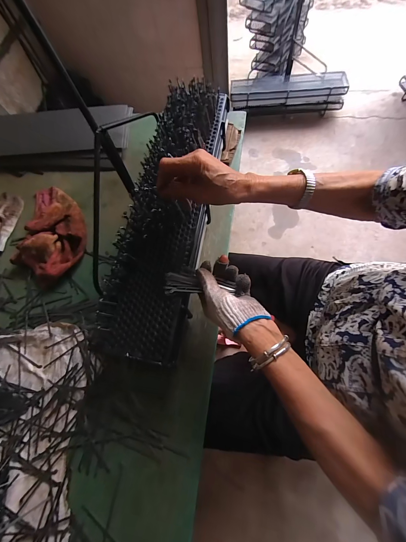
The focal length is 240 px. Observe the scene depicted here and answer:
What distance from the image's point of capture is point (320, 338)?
0.40 metres

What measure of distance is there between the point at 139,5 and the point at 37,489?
189.8 cm

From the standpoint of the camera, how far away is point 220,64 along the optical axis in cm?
117.3

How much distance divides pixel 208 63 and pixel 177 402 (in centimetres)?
144.8

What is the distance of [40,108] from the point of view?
1256 mm

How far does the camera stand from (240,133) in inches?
24.43

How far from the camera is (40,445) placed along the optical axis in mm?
417

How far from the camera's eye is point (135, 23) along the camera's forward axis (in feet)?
4.24

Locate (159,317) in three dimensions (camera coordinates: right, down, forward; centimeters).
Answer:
(-7.0, 7.6, 38.1)

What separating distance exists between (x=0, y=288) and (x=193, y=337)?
46.6 cm

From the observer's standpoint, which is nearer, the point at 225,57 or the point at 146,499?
the point at 146,499

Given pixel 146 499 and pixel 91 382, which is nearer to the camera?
pixel 146 499

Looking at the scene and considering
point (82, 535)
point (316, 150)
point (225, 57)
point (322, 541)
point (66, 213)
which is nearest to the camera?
point (82, 535)

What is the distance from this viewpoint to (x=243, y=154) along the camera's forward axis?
137.3 cm

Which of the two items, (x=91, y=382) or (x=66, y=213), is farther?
(x=66, y=213)

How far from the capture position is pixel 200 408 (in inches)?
16.78

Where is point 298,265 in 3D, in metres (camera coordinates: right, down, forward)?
(0.225, -0.012, 0.556)

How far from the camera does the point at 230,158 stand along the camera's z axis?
59.1 cm

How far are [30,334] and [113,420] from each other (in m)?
0.25

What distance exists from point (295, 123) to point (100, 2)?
1.20 meters

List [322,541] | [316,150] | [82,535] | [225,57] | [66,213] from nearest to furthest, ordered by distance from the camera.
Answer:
[82,535], [66,213], [322,541], [225,57], [316,150]

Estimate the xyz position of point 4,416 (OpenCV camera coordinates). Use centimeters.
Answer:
(-36.2, 26.4, 43.0)

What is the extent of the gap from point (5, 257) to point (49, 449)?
1.446 ft
